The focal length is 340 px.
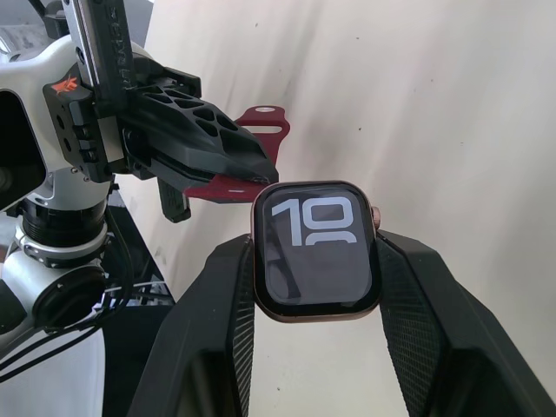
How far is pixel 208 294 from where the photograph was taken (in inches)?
2.69

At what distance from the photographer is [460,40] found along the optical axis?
5.75 inches

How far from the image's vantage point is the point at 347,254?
0.304 ft

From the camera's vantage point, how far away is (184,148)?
0.388 ft

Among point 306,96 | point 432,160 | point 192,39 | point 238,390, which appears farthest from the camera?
point 192,39

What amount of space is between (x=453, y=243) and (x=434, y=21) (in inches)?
4.05

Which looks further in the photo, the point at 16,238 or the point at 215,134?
the point at 16,238

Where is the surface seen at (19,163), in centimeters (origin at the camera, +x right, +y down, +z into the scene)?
(-11.1, -1.7, 14.5)

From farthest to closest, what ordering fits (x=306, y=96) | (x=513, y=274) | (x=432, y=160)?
(x=306, y=96) → (x=432, y=160) → (x=513, y=274)

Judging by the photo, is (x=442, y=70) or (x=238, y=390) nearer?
(x=238, y=390)

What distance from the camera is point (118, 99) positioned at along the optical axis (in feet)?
0.43

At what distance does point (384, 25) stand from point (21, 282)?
0.33 m

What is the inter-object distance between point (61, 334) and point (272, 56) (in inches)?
12.66

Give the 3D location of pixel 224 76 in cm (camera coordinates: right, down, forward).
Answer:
(-5.2, -12.2, 32.8)

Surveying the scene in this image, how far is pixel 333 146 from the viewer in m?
0.20

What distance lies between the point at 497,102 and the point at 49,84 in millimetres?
179

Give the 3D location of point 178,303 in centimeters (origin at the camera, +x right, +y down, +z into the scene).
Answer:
(-2.0, 2.0, 6.7)

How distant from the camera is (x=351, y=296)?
0.287 feet

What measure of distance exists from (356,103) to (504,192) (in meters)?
0.09

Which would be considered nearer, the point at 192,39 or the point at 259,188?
the point at 259,188

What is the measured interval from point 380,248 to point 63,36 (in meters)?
0.16

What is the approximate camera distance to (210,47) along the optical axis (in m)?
0.36

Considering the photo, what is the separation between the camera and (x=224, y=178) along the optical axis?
0.393ft
